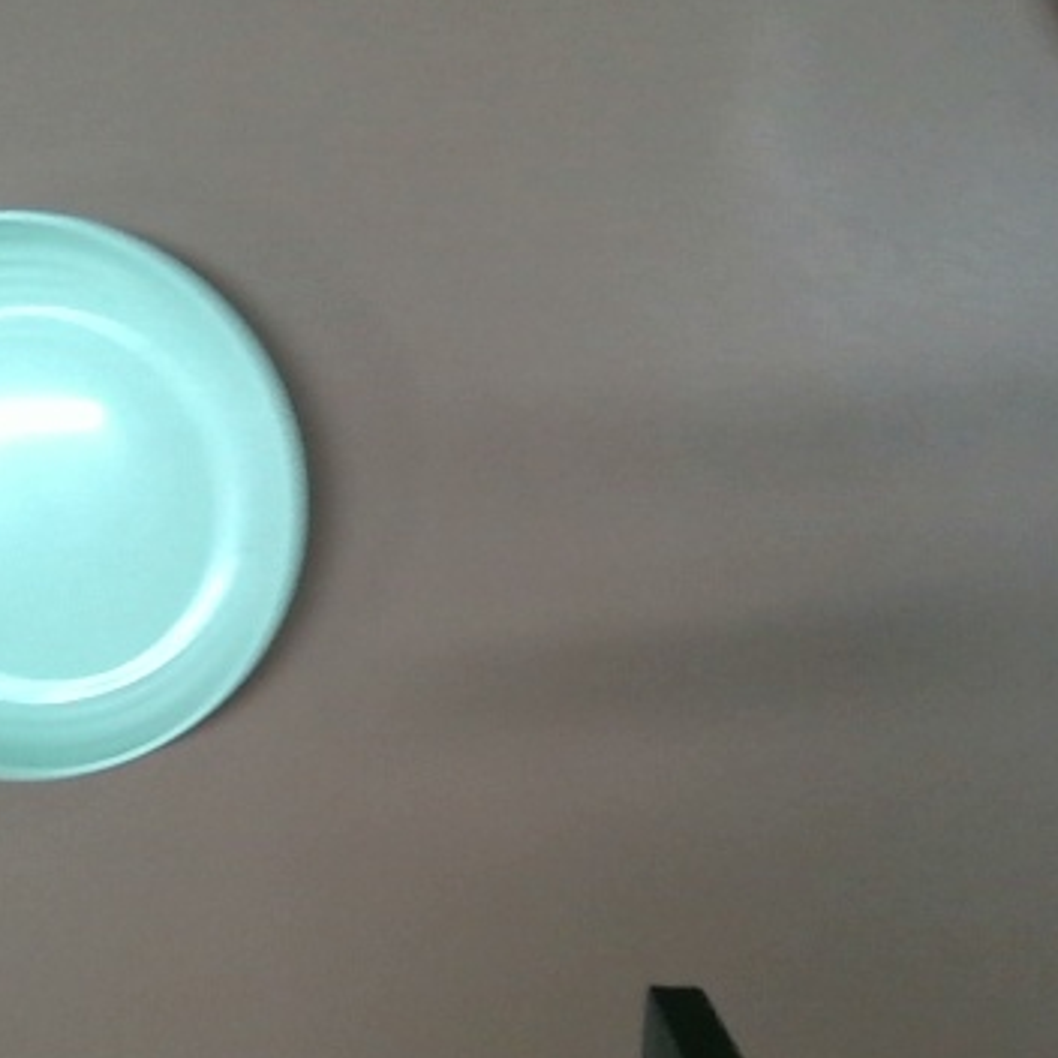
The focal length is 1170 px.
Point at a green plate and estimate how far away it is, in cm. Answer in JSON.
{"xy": [16, 467], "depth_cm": 42.6}
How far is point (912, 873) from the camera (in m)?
0.46
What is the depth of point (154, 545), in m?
0.43
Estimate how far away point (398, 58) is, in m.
0.41
